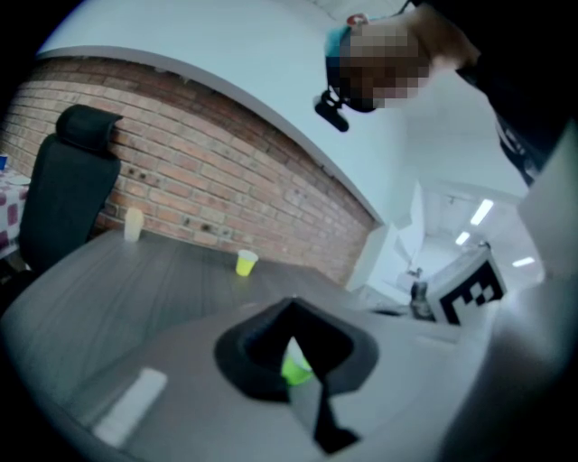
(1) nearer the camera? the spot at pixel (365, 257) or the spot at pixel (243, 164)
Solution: spot at pixel (243, 164)
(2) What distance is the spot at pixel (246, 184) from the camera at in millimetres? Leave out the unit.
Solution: 587
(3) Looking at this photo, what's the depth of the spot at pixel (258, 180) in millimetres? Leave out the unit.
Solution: 613
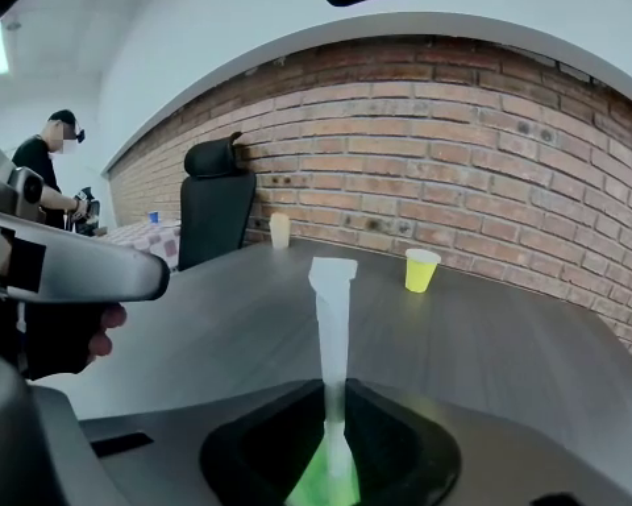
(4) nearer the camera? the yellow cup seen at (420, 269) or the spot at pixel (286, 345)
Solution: spot at pixel (286, 345)
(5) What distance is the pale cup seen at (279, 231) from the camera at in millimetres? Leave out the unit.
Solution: 608
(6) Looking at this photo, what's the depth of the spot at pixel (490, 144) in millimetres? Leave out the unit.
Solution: 371
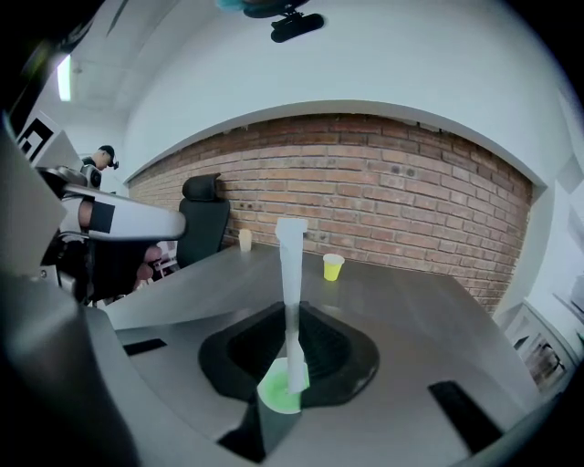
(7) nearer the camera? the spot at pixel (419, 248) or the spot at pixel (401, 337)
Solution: spot at pixel (401, 337)
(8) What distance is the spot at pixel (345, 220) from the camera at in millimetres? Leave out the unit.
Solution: 580
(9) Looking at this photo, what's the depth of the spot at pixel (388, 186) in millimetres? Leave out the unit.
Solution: 486
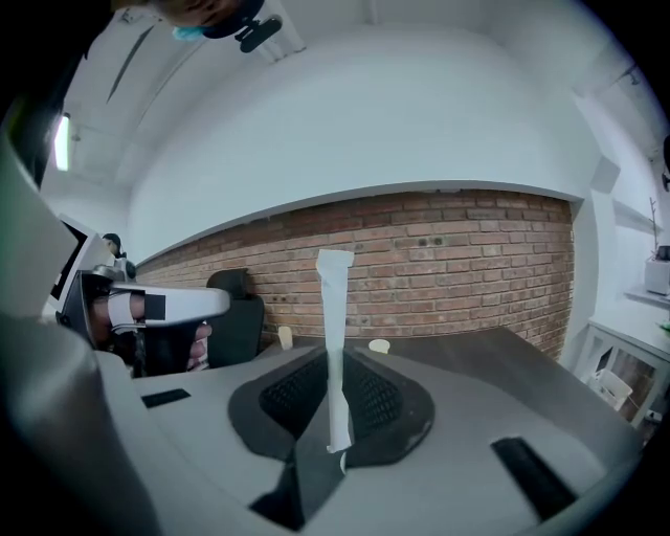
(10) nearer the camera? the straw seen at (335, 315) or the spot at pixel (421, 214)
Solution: straw seen at (335, 315)
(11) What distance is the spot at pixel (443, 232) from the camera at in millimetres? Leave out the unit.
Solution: 590
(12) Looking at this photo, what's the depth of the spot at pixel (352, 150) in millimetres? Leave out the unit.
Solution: 537
